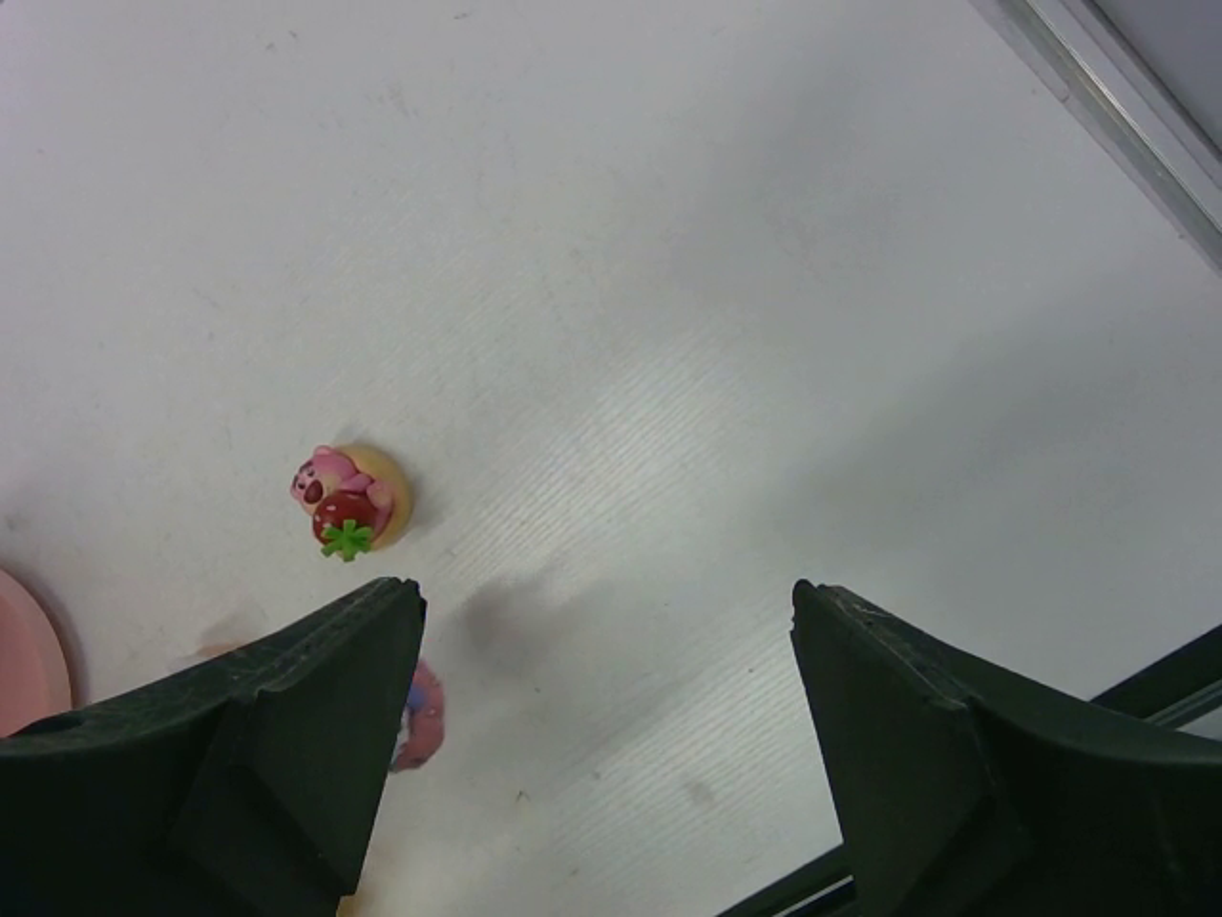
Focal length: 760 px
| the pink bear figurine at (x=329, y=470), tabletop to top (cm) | 4 |
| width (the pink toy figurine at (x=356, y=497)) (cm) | 6 |
